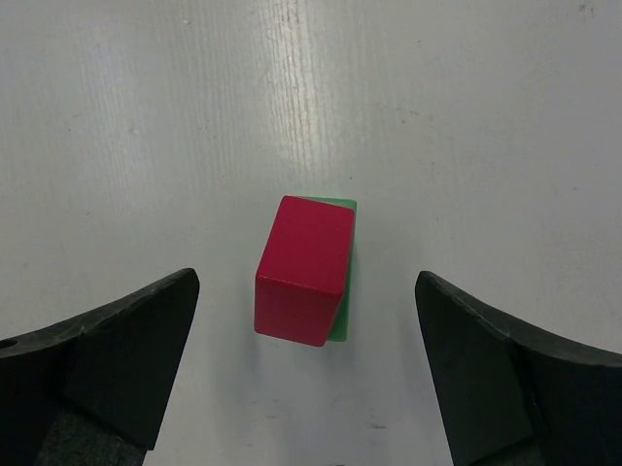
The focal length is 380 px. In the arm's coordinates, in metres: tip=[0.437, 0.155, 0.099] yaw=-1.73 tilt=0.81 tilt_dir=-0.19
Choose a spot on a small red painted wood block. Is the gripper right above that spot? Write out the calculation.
Small red painted wood block: pixel (301, 277)
Where the gripper would land: (304, 279)
Gap right in the picture ≈ -0.001 m
Gap up in the picture ≈ 0.005 m
Picture right, in the arm's axes = (cos(yaw), sin(yaw)) = (cos(-1.73), sin(-1.73)) = (-0.159, -0.987)
Picture up, in the arm's axes = (-sin(yaw), cos(yaw)) = (0.987, -0.159)
Move = gap right × picture right + gap up × picture up = -0.001 × (-0.159, -0.987) + 0.005 × (0.987, -0.159) = (0.005, 0.000) m
Goal = tip + move = (0.437, 0.155) + (0.005, 0.000) = (0.442, 0.155) m
Length of the move = √(0.005² + 0.000²) = 0.005 m
Lined up (within 0.02 m)? 0.005 < 0.02, so yes
